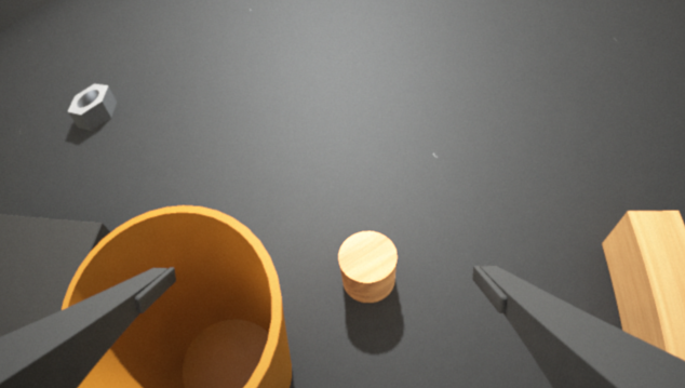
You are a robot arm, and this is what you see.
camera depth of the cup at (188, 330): 19 centimeters
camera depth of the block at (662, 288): 15 centimeters
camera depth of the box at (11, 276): 18 centimeters
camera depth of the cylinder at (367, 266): 19 centimeters
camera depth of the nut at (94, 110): 30 centimeters
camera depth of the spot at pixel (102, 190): 26 centimeters
